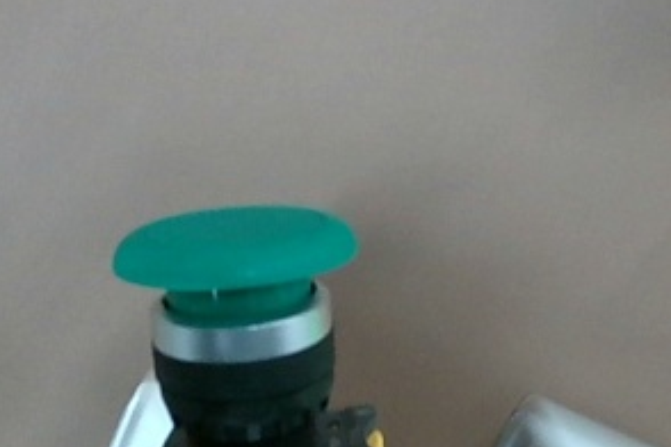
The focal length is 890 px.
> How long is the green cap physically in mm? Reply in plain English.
Estimated 36 millimeters.
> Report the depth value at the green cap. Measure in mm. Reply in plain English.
Depth: 132 millimeters.
